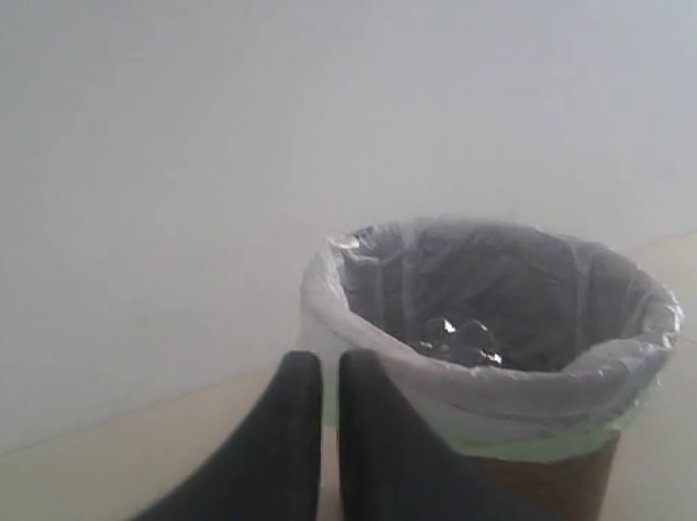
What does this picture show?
It shows a gripper in front of a trash bin with a translucent plastic liner, with a plain wall behind it.

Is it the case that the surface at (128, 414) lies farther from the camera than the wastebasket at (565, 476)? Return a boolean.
true

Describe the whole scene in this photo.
A lined trash bin stands on a pale floor near a plain, light-coloured wall. Its bag is folded over the rim, and something clear and shiny can be seen inside. The dark fingers of a gripper reach in from the bottom of the view.

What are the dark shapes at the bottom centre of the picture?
They are the fingers of the gripper that the camera is mounted on.

